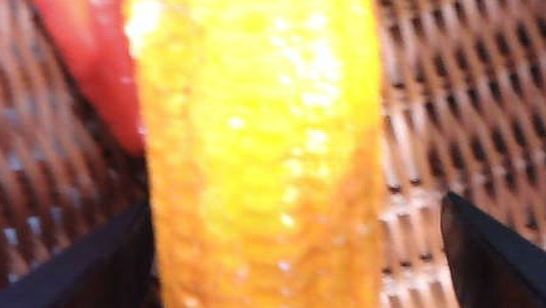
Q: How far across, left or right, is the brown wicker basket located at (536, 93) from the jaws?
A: Right 57 mm
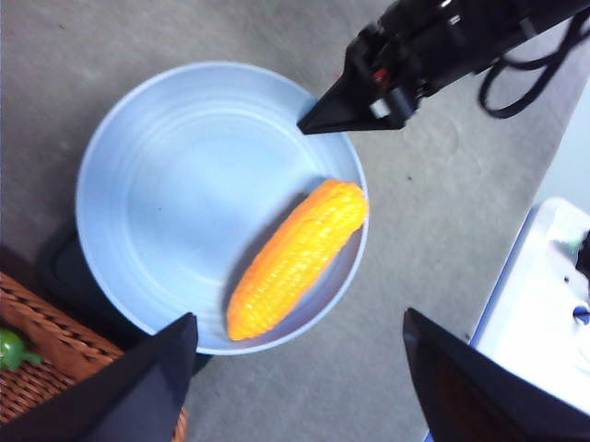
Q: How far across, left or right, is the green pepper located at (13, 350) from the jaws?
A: Left 203 mm
